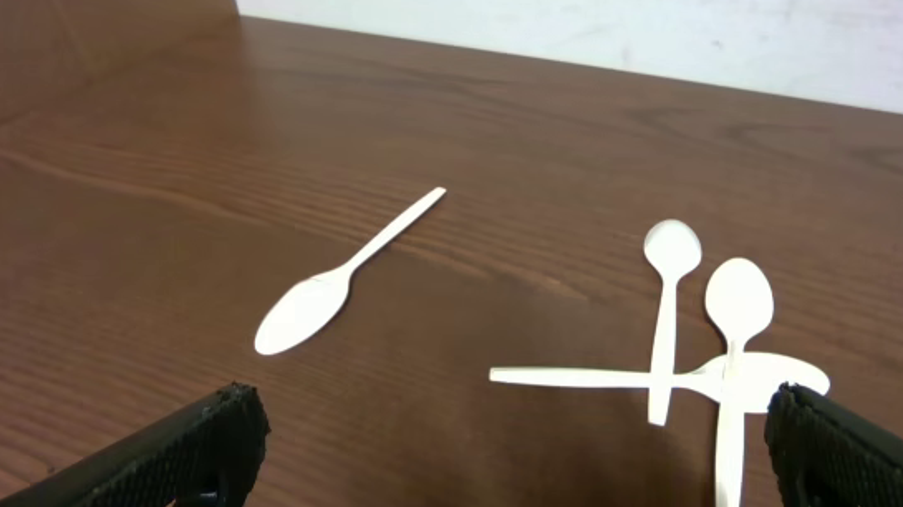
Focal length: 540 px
Operator: How far should the end effector advance along its axis to be level with the lone white spoon located at x=342, y=274? (in mm)
Robot: 211 mm
Operator: Which way is the lone white spoon located at x=342, y=274, left or right of the gripper jaws?
Robot: left
